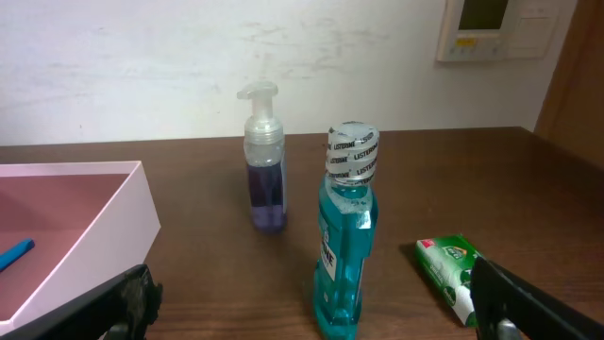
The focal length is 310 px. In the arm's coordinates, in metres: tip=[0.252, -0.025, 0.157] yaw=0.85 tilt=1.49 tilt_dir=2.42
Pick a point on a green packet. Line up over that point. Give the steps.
Green packet: pixel (447, 254)
Spot straight below the gripper: below the picture
Error right in the picture ≈ 0.141 m
Error up in the picture ≈ 0.152 m
Picture right, in the arm's axes = (cos(yaw), sin(yaw)) = (cos(0.85), sin(0.85)) = (0.660, 0.751)
Picture up, in the arm's axes = (-sin(yaw), cos(yaw)) = (-0.751, 0.660)
Move = error right × picture right + error up × picture up = 0.141 × (0.660, 0.751) + 0.152 × (-0.751, 0.660) = (-0.021, 0.206) m
Target = tip + move = (0.252, -0.025) + (-0.021, 0.206) = (0.231, 0.181) m
Distance to move = √((-0.021)² + 0.206²) = 0.207 m
Already lined up (within 0.02 m)? 0.207 ≥ 0.02, so no
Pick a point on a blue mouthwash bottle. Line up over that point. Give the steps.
Blue mouthwash bottle: pixel (346, 197)
Spot straight below the gripper: below the picture
Error right in the picture ≈ 0.029 m
Error up in the picture ≈ 0.092 m
Picture right, in the arm's axes = (cos(yaw), sin(yaw)) = (cos(0.85), sin(0.85)) = (0.660, 0.751)
Picture up, in the arm's axes = (-sin(yaw), cos(yaw)) = (-0.751, 0.660)
Move = error right × picture right + error up × picture up = 0.029 × (0.660, 0.751) + 0.092 × (-0.751, 0.660) = (-0.050, 0.082) m
Target = tip + move = (0.252, -0.025) + (-0.050, 0.082) = (0.202, 0.057) m
Distance to move = √((-0.050)² + 0.082²) = 0.096 m
Already lined up (within 0.02 m)? 0.096 ≥ 0.02, so no
